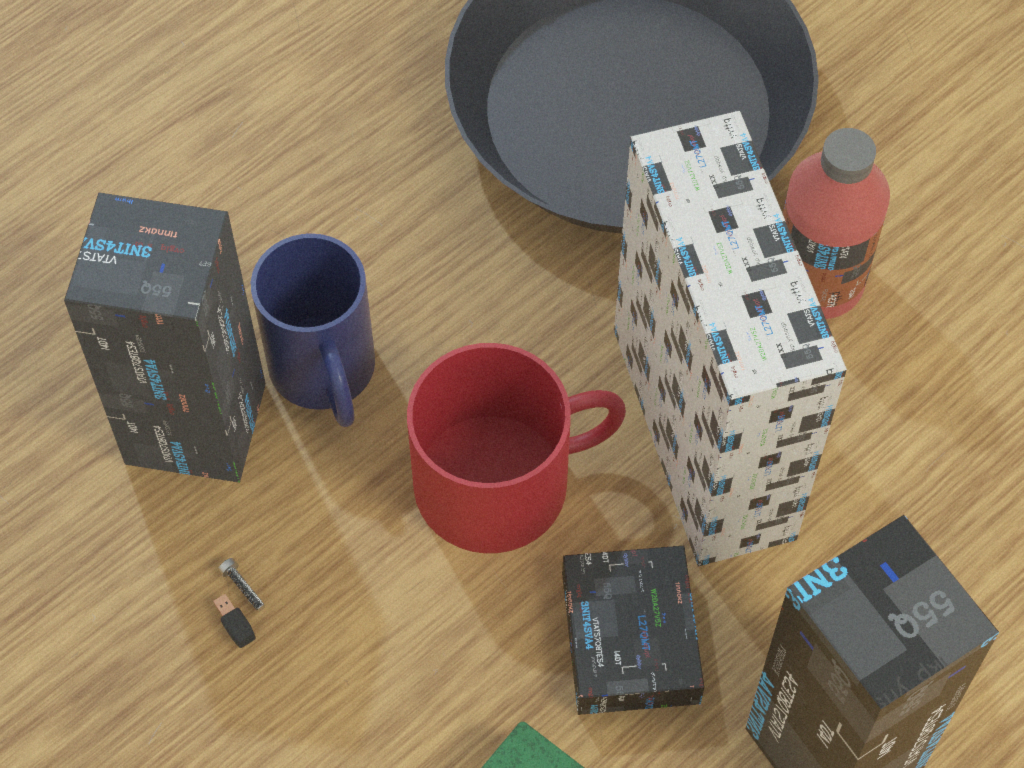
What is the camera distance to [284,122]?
1.375 metres

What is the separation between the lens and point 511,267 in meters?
1.322

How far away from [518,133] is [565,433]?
0.278 metres

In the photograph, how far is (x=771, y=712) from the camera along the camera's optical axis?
111.8 cm

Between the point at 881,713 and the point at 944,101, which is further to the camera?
the point at 944,101

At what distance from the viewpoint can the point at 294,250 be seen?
1229 mm

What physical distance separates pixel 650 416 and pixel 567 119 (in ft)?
0.761

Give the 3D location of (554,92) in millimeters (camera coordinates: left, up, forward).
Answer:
(-28, 193, 1382)

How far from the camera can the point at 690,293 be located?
1069 mm

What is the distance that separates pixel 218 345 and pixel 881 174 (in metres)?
0.401

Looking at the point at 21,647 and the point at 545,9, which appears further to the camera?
the point at 545,9

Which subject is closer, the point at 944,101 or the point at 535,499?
the point at 535,499

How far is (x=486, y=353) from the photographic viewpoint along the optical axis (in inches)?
47.17

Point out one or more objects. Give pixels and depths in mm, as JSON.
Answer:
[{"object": "bolt", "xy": [240, 582], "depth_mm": 1211}]

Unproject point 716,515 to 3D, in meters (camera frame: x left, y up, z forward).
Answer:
(-0.114, -0.073, 1.164)

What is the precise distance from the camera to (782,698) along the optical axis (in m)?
1.089

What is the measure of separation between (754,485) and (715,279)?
0.133 m

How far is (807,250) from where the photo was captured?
124.3 cm
